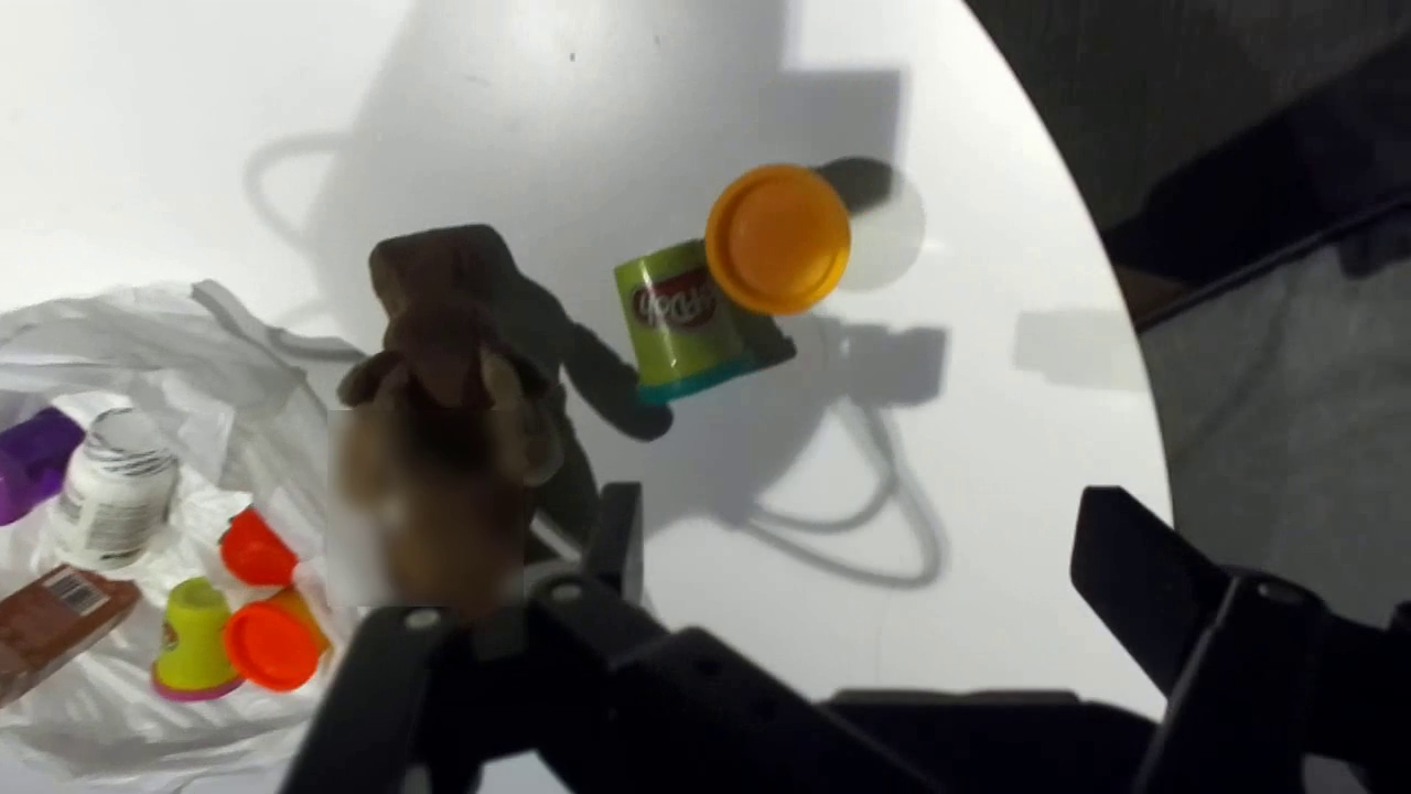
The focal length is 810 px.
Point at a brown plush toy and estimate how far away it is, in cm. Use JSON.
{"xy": [440, 320], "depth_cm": 32.8}
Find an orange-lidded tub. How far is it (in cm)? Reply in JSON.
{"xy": [776, 239], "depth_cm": 28.4}
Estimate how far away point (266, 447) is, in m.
0.364
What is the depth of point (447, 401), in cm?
33.2
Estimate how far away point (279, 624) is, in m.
0.410
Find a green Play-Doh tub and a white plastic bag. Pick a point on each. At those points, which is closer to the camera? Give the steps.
Green Play-Doh tub: pixel (679, 320), depth ≈ 31.3 cm
White plastic bag: pixel (120, 320), depth ≈ 35.8 cm
Comparison: 31.3 < 35.8
Closer to the camera: green Play-Doh tub
